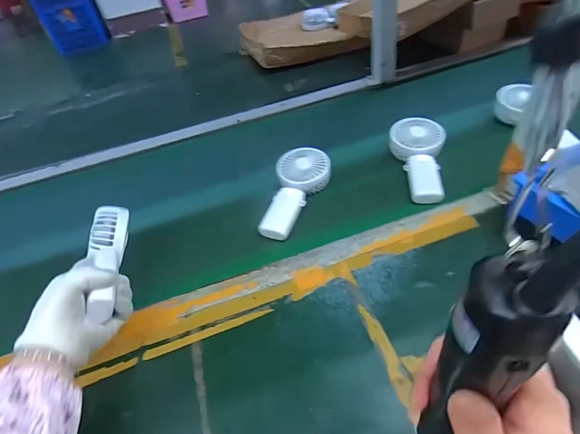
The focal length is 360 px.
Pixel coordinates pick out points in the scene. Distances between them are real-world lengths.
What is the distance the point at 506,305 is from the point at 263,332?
35.1cm

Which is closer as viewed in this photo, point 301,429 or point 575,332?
point 575,332

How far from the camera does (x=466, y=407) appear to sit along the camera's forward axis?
17.5 cm

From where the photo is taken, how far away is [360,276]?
0.49 m

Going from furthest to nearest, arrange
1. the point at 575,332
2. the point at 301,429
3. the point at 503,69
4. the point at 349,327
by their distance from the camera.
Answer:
the point at 503,69, the point at 349,327, the point at 301,429, the point at 575,332

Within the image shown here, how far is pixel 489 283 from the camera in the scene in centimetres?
14.5

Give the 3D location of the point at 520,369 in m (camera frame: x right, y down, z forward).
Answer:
(0.096, 0.064, 0.151)

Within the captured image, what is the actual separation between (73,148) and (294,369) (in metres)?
0.87

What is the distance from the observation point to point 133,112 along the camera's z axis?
99.2cm

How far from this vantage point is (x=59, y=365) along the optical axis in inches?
13.79

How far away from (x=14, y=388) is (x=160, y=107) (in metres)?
0.83

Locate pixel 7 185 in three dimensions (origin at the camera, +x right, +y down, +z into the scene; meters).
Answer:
(-0.562, -0.062, 0.721)

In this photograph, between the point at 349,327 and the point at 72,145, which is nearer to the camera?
the point at 349,327

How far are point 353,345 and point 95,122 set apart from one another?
35.11 inches

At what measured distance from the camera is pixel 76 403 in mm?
348

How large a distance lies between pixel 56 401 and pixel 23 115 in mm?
886

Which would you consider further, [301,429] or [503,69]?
[503,69]

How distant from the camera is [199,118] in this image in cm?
103.9

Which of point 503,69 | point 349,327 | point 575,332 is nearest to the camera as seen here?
point 575,332

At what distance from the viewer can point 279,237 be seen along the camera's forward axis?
554 millimetres

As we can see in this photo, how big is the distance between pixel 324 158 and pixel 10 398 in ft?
1.62

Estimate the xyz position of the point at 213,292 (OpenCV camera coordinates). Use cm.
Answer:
(-10.7, 10.6, 50.8)

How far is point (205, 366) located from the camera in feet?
1.41
